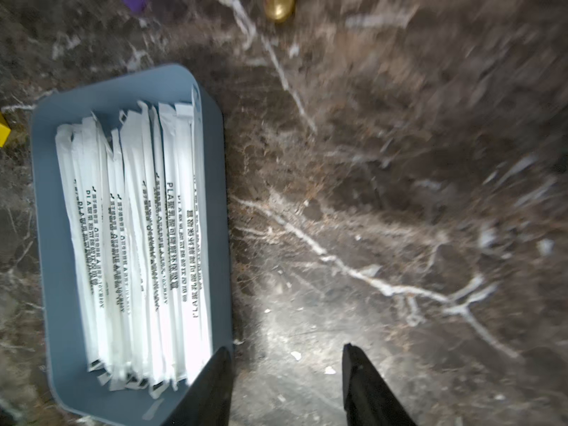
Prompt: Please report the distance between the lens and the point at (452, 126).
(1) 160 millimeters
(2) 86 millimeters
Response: (1)

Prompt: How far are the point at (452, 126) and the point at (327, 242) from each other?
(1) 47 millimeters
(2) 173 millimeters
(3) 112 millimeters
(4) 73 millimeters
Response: (3)

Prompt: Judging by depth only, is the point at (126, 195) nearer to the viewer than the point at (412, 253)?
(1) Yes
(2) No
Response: (2)

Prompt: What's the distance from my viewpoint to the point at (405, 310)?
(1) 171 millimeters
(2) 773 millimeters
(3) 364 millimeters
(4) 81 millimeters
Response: (1)

